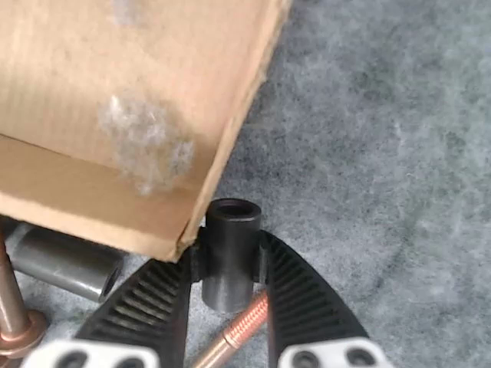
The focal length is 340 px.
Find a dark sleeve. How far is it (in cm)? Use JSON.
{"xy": [229, 264], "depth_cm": 11.2}
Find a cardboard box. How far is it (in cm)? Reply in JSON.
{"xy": [116, 192], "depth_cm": 10.4}
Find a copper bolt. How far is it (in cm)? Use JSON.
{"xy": [239, 329], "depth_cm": 13.4}
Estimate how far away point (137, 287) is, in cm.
9.4
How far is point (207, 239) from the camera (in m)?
0.114
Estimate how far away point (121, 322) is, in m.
0.082
